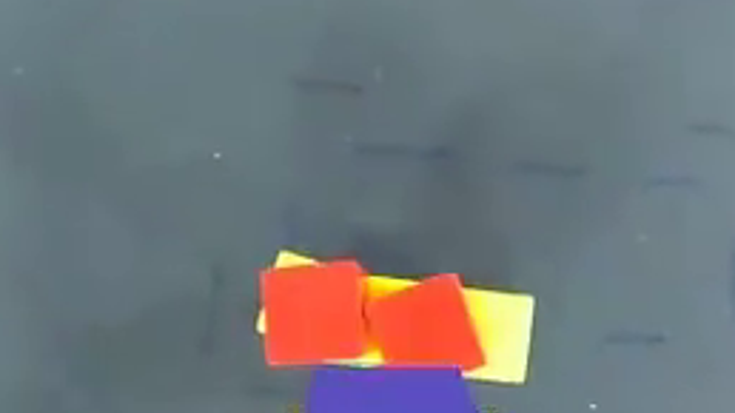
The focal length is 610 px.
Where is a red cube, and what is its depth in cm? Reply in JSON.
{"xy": [311, 306], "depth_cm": 17.4}
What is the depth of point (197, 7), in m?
0.329
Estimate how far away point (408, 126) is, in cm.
30.7
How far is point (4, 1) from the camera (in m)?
0.342
